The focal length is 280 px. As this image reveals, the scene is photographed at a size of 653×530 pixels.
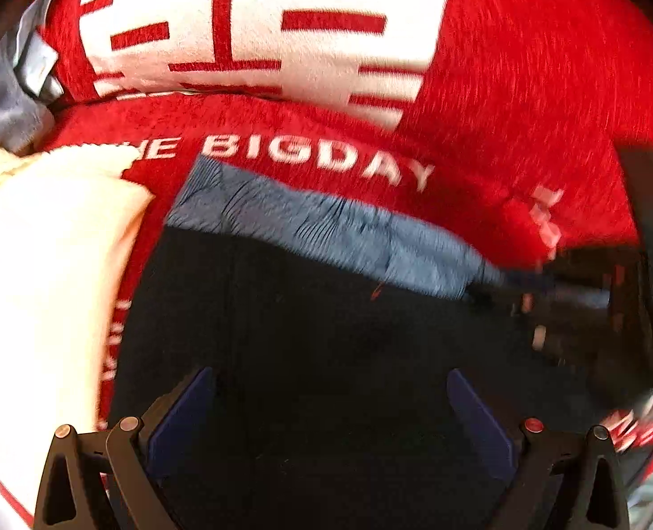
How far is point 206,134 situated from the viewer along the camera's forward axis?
199 mm

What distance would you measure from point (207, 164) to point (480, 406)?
0.660ft

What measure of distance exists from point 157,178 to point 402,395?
0.725ft

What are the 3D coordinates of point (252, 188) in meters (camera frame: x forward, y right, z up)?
(0.171, -0.048, 0.050)

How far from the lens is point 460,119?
21.9cm

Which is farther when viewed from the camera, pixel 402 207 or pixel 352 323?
pixel 402 207

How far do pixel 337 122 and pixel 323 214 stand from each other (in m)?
0.112

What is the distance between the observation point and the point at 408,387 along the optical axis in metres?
0.138

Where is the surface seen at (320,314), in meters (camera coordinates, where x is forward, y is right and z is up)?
(0.148, -0.003, -0.027)

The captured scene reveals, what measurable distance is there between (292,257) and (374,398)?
9.0 centimetres

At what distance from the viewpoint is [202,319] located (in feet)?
0.432

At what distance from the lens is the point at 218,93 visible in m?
0.235

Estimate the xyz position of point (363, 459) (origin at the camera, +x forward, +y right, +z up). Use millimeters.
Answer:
(113, 18, -97)

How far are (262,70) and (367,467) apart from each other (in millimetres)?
320

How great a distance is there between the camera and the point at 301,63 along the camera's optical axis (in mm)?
207

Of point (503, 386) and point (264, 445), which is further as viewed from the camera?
point (503, 386)

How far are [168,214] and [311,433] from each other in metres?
0.158

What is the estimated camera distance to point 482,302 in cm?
17.1

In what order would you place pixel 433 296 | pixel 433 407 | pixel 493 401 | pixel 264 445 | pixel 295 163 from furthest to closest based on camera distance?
pixel 295 163
pixel 433 296
pixel 433 407
pixel 264 445
pixel 493 401

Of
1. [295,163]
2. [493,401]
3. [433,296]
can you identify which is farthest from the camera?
[295,163]

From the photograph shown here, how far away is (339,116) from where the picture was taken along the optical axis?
23.7 centimetres

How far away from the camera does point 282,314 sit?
0.143 m

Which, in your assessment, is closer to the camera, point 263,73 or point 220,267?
point 220,267
